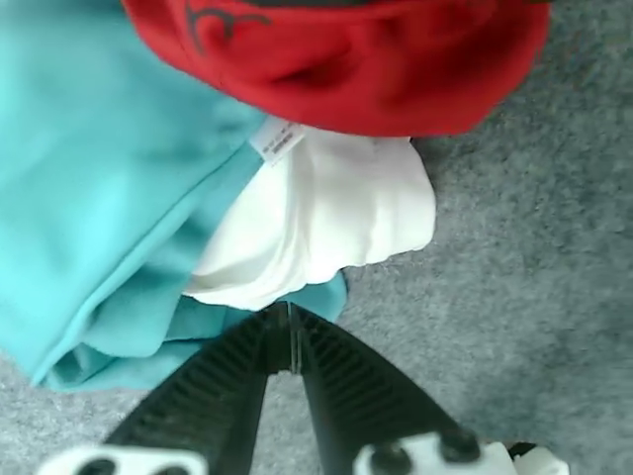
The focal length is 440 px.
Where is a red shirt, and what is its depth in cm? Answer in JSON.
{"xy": [356, 59], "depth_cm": 11.0}
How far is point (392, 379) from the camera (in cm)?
9.7
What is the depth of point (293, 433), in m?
0.25
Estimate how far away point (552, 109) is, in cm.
18.6
